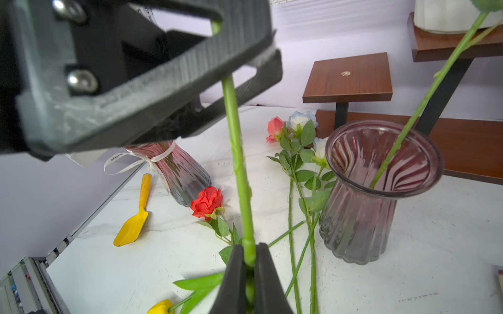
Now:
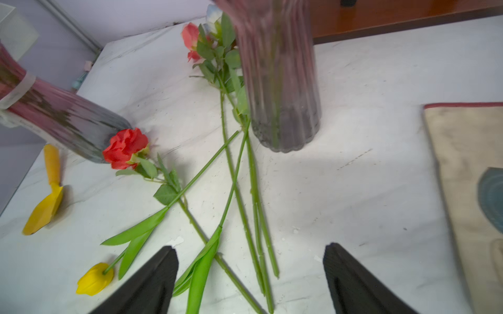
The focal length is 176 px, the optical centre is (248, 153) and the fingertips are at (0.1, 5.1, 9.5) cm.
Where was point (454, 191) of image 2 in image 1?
out of view
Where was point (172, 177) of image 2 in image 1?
[241, 244]
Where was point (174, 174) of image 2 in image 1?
[243, 242]
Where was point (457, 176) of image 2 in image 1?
out of view
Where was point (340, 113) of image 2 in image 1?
[404, 241]
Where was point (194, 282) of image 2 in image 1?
out of view
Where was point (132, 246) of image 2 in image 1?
[195, 296]
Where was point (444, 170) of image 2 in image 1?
out of view
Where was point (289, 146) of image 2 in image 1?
[353, 257]
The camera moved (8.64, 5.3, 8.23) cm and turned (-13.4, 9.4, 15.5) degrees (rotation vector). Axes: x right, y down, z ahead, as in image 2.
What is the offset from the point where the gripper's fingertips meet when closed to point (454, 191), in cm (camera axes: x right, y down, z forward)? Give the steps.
Match in image 1: out of view, so can't triangulate
Depth ≈ 19.2 cm
Right of the camera ≈ 22.5 cm
Down from the camera ≈ 3.9 cm
From the fingertips = (right, down, depth) − fingertips = (22.5, 3.9, 19.2) − (0.1, 5.1, 9.5) = (22.4, -1.2, 9.7) cm
Is that point where the fingertips would close? no
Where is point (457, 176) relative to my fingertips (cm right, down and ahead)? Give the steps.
Match in image 1: out of view, so can't triangulate
Depth ≈ 19.5 cm
Right of the camera ≈ 23.2 cm
Down from the camera ≈ 2.4 cm
From the fingertips = (right, down, depth) − fingertips = (23.2, 2.4, 19.5) − (0.1, 5.1, 9.5) = (23.1, -2.7, 10.0) cm
Is that point where the fingertips would close? no
